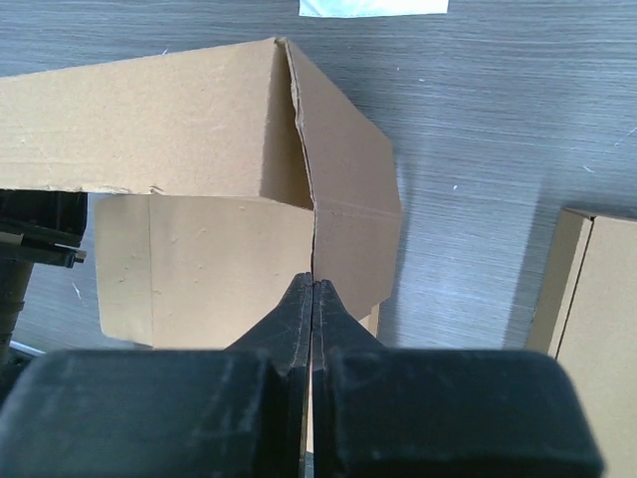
<question>I'm trying to tell which is farther from the camera, point (174,56) or point (451,437). Reply in plain English.</question>
<answer>It would be point (174,56).</answer>
<question>Could you figure out which of point (362,213) and point (305,180) is farther away? Reply in plain English.</question>
<answer>Point (362,213).</answer>
<question>Order point (27,98) and point (200,282) by distance to the camera: which is closest? Reply in plain English.</question>
<answer>I'd say point (27,98).</answer>
<question>What's the distance to point (44,122) from the camera position? Give it in centimeters. Reply in plain English.</question>
<answer>It's roughly 17.8 cm from the lens.</answer>
<question>Please estimate how far point (451,437) lies from point (362,213). Give it in centimeters. Reply in plain English.</question>
<answer>My estimate is 18.3 cm.</answer>
<question>What is the direct line distance between point (305,180) and point (200,282)? Give it in centimeters. Reply in plain English.</question>
<answer>About 26.7 cm apart.</answer>
